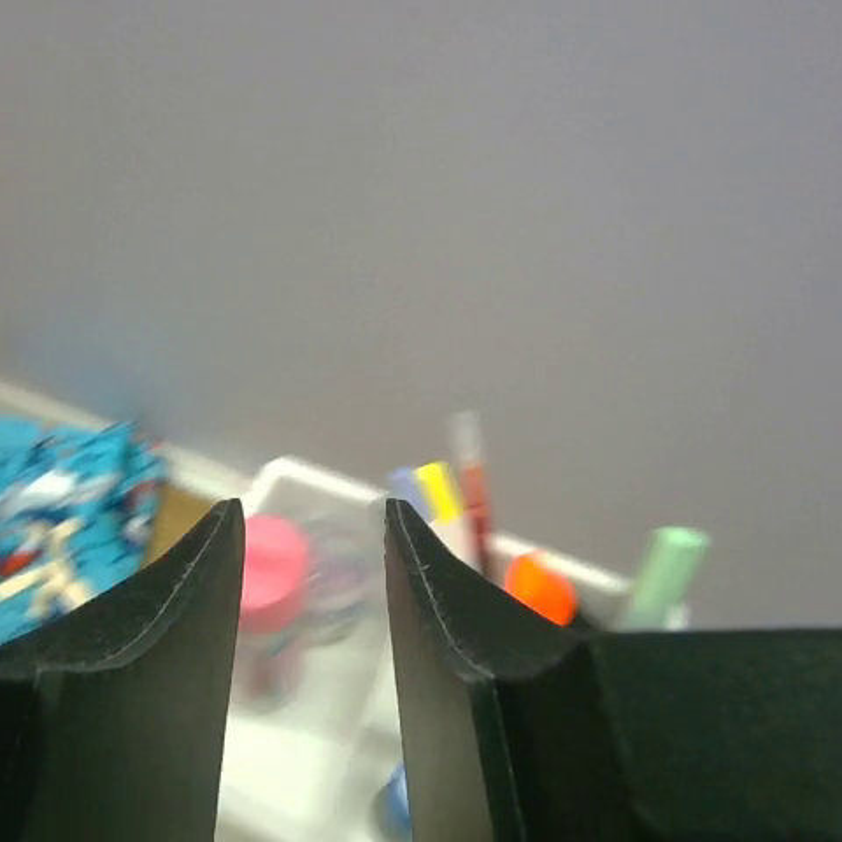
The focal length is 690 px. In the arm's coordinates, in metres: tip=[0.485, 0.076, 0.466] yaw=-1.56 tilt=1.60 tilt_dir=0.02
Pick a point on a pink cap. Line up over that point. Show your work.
Pink cap: at (276, 551)
Going straight down, the gripper lands at: (295, 801)
Gap right in the image ≈ -0.012 m
Gap up in the image ≈ 0.062 m
Image right, in the arm's axes = (cos(yaw), sin(yaw)) = (cos(-1.56), sin(-1.56)) = (0.011, -1.000)
Image up, in the arm's axes = (-sin(yaw), cos(yaw)) = (1.000, 0.011)
Move = gap right × image right + gap up × image up = -0.012 × (0.011, -1.000) + 0.062 × (1.000, 0.011) = (0.062, 0.013) m
Target = tip + move = (0.485, 0.076) + (0.062, 0.013) = (0.547, 0.089) m
Distance to move = √(0.062² + 0.013²) = 0.063 m
Lined up to begin with (within 0.02 m)? 0.063 ≥ 0.02, so no
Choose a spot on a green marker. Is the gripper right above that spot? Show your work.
Green marker: at (677, 548)
Going straight down, the gripper lands at: (295, 801)
Gap right in the image ≈ 0.173 m
Gap up in the image ≈ 0.085 m
Image right, in the arm's axes = (cos(yaw), sin(yaw)) = (cos(-1.56), sin(-1.56)) = (0.011, -1.000)
Image up, in the arm's axes = (-sin(yaw), cos(yaw)) = (1.000, 0.011)
Move = gap right × image right + gap up × image up = 0.173 × (0.011, -1.000) + 0.085 × (1.000, 0.011) = (0.087, -0.172) m
Target = tip + move = (0.485, 0.076) + (0.087, -0.172) = (0.572, -0.096) m
Distance to move = √(0.087² + (-0.172)²) = 0.193 m
Lined up (within 0.02 m)? 0.193 ≥ 0.02, so no
